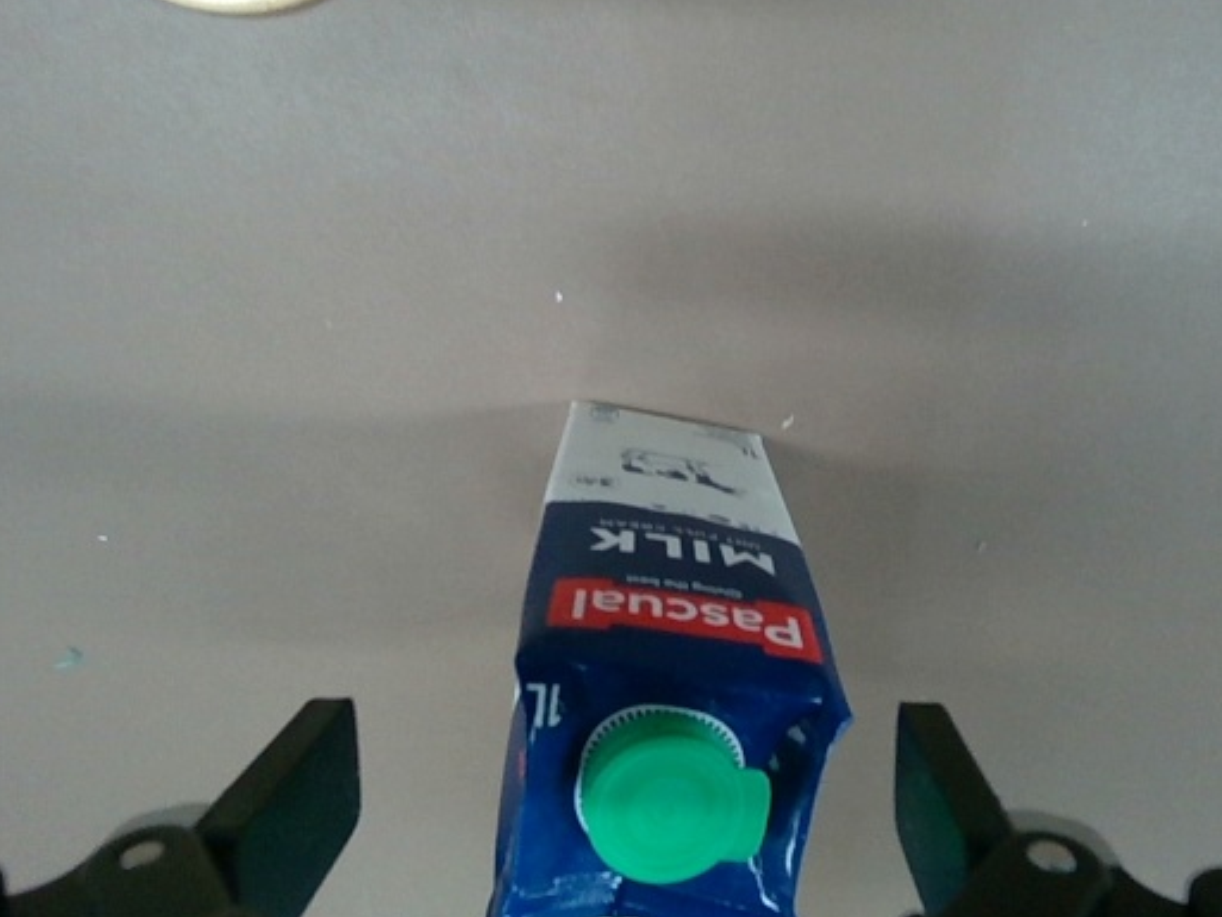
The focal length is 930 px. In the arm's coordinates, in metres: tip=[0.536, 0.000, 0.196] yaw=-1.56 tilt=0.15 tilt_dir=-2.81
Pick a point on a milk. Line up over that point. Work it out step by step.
Milk: pixel (665, 710)
Going straight down, the gripper lands at: (626, 742)
Offset right in the image ~ 0.007 m
Offset up in the image ~ 0.002 m
Image right, in the arm's axes = (cos(yaw), sin(yaw)) = (cos(-1.56), sin(-1.56)) = (0.011, -1.000)
Image up, in the arm's axes = (-sin(yaw), cos(yaw)) = (1.000, 0.011)
Move = offset right * image right + offset up * image up = 0.007 * (0.011, -1.000) + 0.002 * (1.000, 0.011) = (0.002, -0.007) m
Goal = tip + move = (0.536, 0.000) + (0.002, -0.007) = (0.538, -0.007) m
Distance to move = sqrt(0.002**2 + (-0.007)**2) = 0.007 m
Lined up to begin with (within 0.02 m)? 0.007 < 0.02, so yes
